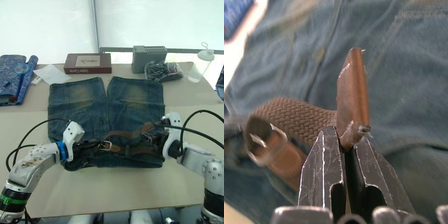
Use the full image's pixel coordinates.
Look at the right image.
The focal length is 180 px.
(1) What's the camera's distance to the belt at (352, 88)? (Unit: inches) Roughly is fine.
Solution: I'd estimate 3 in.
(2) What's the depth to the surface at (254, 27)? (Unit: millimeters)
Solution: I'd estimate 462 mm.
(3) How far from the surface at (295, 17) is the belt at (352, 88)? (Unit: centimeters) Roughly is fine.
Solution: Best guess: 34 cm.
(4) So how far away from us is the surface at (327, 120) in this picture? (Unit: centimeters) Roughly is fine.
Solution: Roughly 13 cm from the viewpoint.
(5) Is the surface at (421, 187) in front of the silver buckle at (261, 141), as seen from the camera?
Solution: Yes
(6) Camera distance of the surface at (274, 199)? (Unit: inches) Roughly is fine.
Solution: The camera is 7 in from the surface at (274, 199).
